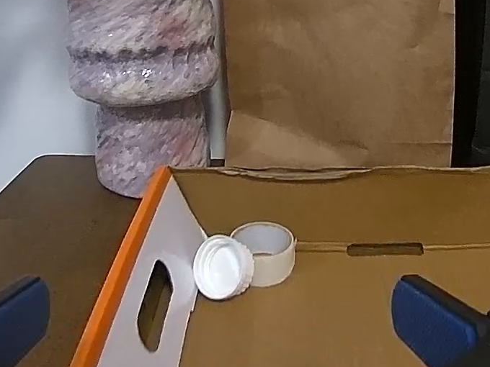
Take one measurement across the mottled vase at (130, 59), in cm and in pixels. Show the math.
True span ≈ 12.4 cm
Edge pixels: (70, 65), (216, 52)
Span in pixels = sqrt((216 - 70)^2 + (65 - 52)^2) = 147 px
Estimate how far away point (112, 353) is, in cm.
22.7
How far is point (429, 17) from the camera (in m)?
0.42
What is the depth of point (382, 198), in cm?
37.2
